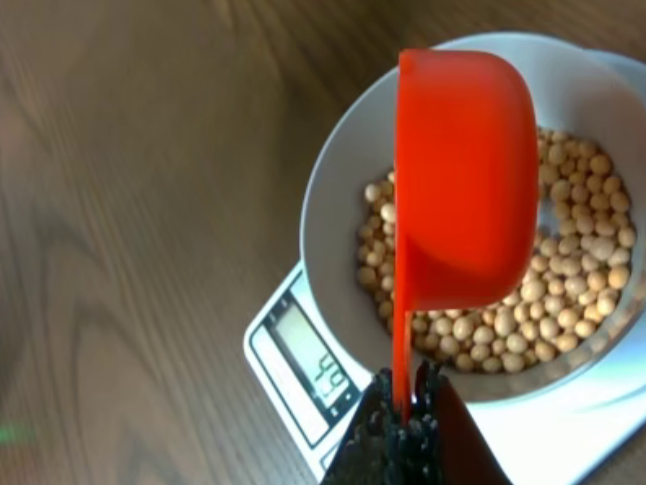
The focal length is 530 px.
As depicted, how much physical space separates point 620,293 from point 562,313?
0.78 inches

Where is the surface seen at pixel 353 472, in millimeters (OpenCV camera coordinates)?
(4, 30, 68)

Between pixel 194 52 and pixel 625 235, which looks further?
pixel 194 52

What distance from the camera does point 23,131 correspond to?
514mm

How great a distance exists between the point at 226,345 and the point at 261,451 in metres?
0.063

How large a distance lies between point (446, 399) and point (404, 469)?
14 millimetres

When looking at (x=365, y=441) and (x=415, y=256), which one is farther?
(x=415, y=256)

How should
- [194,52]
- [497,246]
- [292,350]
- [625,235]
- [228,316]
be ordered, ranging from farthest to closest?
[194,52] → [228,316] → [292,350] → [625,235] → [497,246]

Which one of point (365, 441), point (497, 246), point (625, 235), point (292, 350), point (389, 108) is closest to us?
point (365, 441)

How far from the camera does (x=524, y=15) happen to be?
0.847 ft

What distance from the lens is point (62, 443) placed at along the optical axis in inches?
14.61

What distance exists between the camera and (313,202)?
0.195m

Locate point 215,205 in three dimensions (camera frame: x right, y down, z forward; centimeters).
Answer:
(-6.7, -2.3, 34.9)

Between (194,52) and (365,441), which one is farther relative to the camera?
(194,52)

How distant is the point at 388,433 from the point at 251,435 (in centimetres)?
22.7

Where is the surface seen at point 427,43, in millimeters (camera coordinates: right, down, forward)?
(59, -112, 288)

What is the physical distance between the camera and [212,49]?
394 mm

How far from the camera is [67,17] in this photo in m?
0.529

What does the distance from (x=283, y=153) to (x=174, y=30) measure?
0.175m

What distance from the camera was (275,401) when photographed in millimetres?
266

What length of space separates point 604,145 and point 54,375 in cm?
38.1

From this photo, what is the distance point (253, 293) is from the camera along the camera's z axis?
31.2cm

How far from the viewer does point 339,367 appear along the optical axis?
0.246 metres
